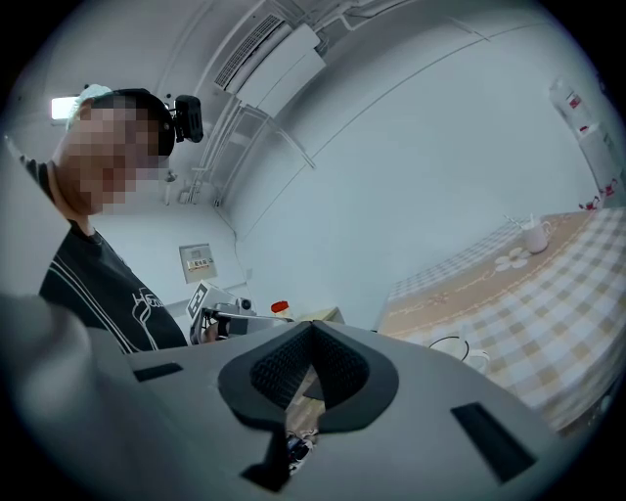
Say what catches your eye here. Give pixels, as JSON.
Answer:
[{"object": "mug", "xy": [535, 232]}]

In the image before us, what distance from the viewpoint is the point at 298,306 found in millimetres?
1723

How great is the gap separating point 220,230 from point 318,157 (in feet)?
6.532

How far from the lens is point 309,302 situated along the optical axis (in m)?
1.618

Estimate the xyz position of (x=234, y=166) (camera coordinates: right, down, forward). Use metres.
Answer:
(-1.276, -1.327, 2.067)

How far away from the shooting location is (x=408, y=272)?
1.009 m

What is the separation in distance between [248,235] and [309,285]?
1.242 metres

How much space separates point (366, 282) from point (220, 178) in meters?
2.610

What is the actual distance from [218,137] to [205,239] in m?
1.497

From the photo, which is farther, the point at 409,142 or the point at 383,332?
the point at 409,142

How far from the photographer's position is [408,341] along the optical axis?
14.44 inches

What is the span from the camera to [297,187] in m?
1.526

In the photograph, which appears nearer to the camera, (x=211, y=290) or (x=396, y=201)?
(x=211, y=290)

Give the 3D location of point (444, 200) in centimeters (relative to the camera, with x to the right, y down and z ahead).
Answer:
(92.0, -33.8, 80.8)

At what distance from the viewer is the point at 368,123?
3.345 ft

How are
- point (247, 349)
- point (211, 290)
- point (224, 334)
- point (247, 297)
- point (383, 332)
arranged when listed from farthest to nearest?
point (247, 297) → point (383, 332) → point (211, 290) → point (224, 334) → point (247, 349)

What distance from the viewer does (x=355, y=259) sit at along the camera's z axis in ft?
4.143

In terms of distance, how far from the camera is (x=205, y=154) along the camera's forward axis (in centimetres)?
155.0
